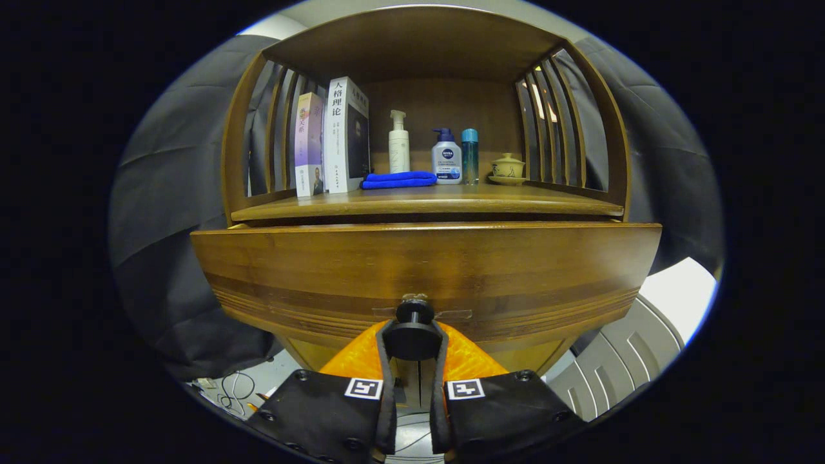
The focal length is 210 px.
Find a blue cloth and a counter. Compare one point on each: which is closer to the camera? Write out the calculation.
Blue cloth: at (398, 180), depth ~ 35.2 cm
Counter: at (425, 201), depth ~ 19.4 cm
Compare the depths: 19.4 < 35.2
Closer to the camera: counter
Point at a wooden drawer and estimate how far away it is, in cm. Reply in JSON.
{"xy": [425, 274], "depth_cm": 14.0}
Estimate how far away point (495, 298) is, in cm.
14.5
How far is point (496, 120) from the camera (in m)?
0.428
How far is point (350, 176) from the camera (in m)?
0.339
